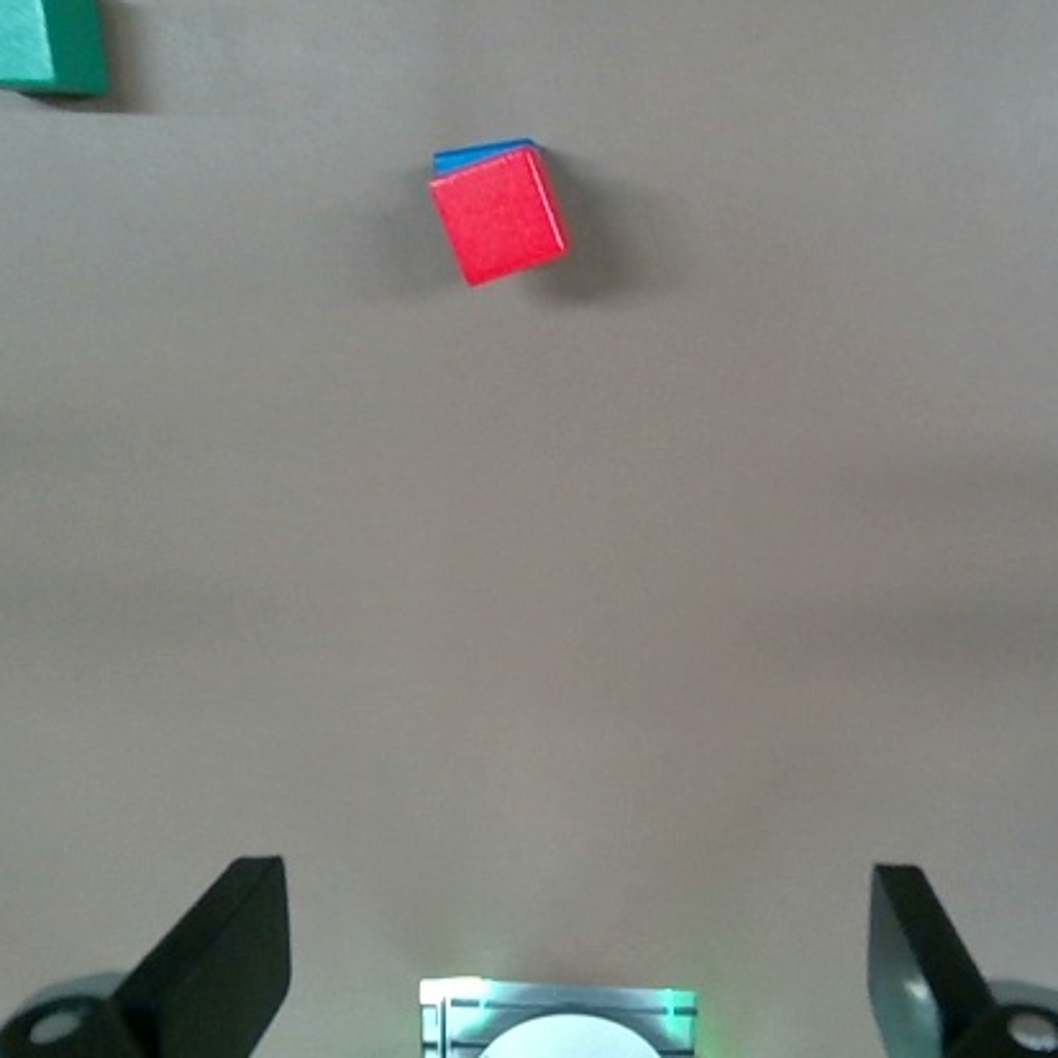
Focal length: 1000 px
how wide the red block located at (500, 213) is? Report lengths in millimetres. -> 52 millimetres
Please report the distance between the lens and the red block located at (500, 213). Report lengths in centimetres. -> 46.1 centimetres
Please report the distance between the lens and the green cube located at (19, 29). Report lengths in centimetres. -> 45.7 centimetres
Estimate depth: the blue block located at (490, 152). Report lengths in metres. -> 0.477 metres
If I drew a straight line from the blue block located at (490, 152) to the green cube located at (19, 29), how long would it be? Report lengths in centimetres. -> 22.3 centimetres
